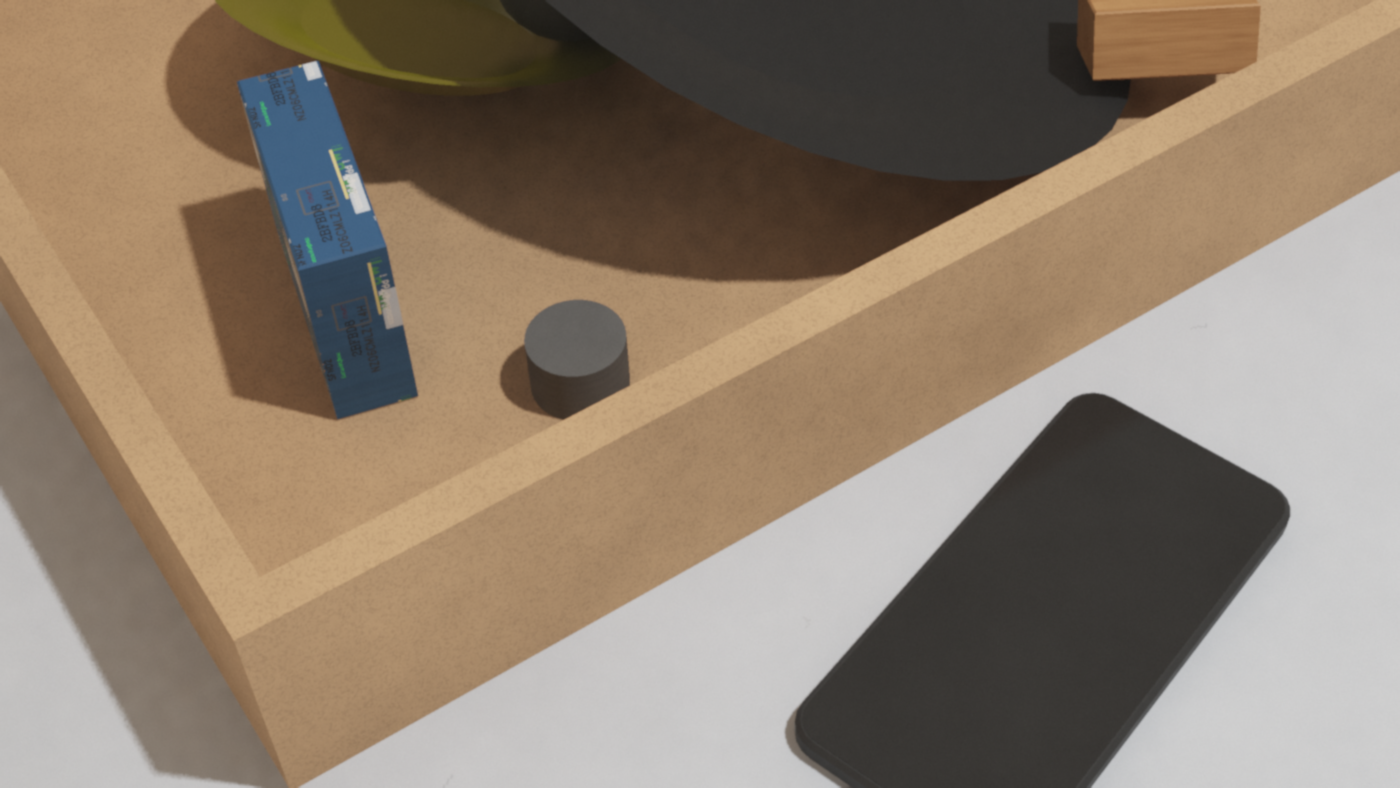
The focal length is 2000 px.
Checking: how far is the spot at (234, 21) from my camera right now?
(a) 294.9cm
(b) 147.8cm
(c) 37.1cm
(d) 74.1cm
d

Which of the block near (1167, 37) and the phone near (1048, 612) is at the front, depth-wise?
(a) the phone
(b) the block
a

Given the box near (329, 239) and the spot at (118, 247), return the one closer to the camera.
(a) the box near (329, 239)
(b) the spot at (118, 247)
a

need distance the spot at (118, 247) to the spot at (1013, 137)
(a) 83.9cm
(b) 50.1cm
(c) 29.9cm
c

